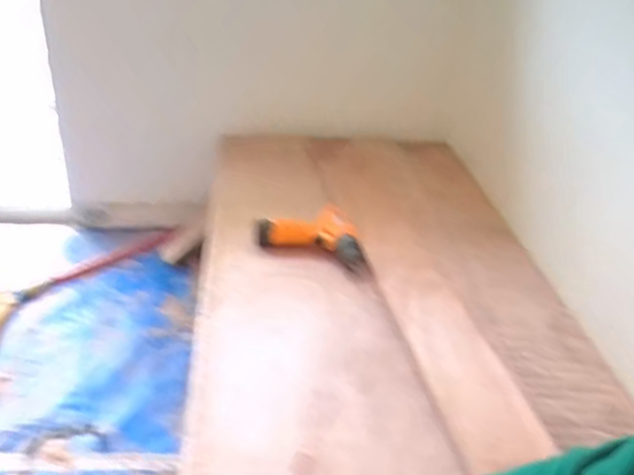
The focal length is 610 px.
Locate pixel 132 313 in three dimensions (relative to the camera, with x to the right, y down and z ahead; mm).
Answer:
(-471, 194, 1563)

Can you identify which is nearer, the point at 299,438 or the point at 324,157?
the point at 299,438

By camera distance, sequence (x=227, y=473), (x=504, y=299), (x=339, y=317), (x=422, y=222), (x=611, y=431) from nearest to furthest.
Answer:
(x=227, y=473), (x=611, y=431), (x=339, y=317), (x=504, y=299), (x=422, y=222)

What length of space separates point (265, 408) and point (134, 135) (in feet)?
3.52

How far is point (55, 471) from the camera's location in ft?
3.77

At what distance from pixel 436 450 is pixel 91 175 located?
1384mm

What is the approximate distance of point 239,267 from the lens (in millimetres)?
1163

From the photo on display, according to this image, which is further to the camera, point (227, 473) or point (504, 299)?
point (504, 299)

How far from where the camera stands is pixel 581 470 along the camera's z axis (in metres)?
0.38

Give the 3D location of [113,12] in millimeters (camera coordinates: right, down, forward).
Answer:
(-544, -600, 1633)

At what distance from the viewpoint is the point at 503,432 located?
33.11 inches

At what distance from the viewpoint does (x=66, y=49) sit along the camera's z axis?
5.666ft

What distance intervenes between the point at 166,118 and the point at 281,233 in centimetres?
60.2

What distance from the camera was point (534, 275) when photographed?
125.1 centimetres

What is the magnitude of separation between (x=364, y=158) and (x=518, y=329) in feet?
1.93

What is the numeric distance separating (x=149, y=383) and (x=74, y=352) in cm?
21.2

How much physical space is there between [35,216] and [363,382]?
1.36 m

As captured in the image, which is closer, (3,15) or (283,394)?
(283,394)

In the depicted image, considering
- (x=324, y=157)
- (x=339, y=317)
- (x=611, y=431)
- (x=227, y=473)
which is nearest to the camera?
(x=227, y=473)

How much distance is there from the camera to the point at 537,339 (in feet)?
3.49

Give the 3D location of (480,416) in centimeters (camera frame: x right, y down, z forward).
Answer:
(23.0, 25.2, 86.2)

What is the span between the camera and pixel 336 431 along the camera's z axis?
0.85 meters

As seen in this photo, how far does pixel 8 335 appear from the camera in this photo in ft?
4.72
